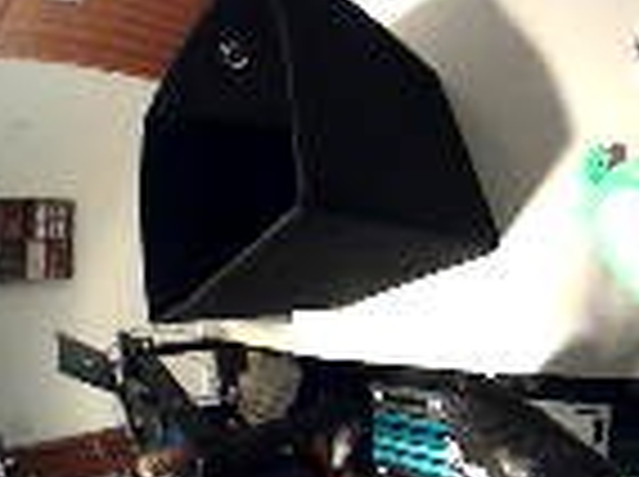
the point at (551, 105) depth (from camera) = 31.7 cm
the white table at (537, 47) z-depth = 33.3 cm
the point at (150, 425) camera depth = 108.9 cm
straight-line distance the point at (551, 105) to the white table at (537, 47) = 8.5 cm
